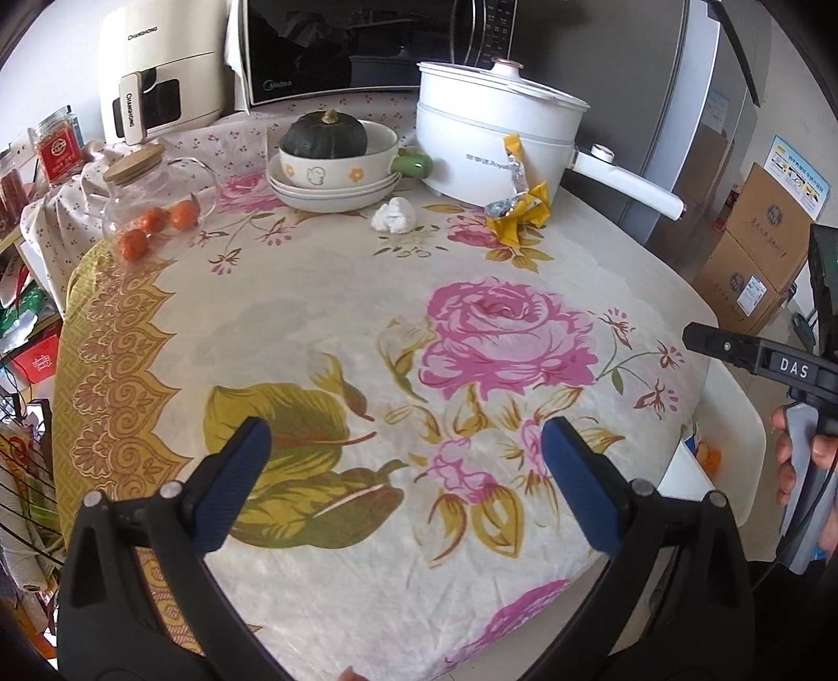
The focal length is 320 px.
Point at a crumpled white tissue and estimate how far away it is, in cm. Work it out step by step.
Location: (394, 215)
Edges: (374, 213), (416, 217)
Size in the image = sqrt((416 - 374)**2 + (217 - 213)**2) = 42 px
Actual size ~ 4.3 cm
Depth = focal length * actual size / size in the image = 320 * 4.3 / 42 = 32.8 cm
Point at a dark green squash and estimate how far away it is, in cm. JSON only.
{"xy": [324, 136], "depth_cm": 29.9}
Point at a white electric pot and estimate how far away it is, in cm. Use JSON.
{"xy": [492, 131], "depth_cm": 29.5}
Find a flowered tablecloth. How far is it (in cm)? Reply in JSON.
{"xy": [325, 335], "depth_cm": 24.8}
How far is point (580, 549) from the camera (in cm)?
15.0
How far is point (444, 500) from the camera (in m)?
0.174
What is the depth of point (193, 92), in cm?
31.8
